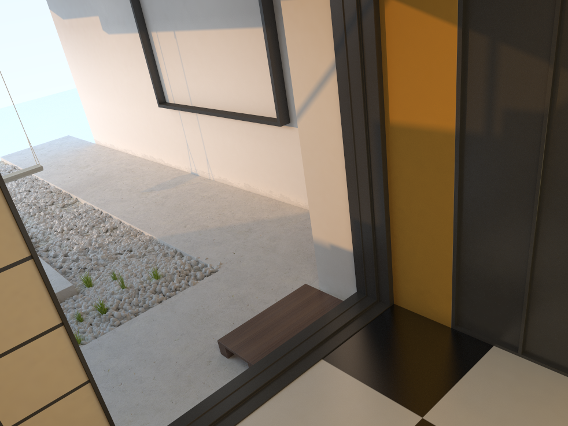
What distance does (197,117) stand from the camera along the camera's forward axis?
17.2 ft

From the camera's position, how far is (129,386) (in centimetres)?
273

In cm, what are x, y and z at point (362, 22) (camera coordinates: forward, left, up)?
(226, -34, 80)

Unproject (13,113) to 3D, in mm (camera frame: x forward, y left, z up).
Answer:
(15055, 7759, 2831)

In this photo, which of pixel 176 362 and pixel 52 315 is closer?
pixel 52 315

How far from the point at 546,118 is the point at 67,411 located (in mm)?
1999

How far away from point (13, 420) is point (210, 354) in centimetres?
134

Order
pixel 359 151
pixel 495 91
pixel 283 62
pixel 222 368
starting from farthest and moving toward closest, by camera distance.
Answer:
pixel 283 62
pixel 222 368
pixel 359 151
pixel 495 91

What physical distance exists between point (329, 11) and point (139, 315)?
7.18 ft

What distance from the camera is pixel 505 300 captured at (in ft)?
7.52

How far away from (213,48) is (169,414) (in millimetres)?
3176

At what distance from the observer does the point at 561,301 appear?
2087 millimetres

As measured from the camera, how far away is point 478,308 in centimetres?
243

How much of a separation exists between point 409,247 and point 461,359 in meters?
0.60

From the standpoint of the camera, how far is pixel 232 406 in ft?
7.47

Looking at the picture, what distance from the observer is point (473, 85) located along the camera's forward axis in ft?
6.71

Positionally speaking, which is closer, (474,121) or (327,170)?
(474,121)

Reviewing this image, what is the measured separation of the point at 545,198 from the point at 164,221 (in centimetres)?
345

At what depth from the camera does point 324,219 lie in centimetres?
302

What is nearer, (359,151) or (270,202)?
(359,151)

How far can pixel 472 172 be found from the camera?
2184 mm

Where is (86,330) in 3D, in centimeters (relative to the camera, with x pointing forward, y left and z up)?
(332, 131, -77)

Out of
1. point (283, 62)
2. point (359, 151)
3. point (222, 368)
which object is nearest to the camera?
point (359, 151)
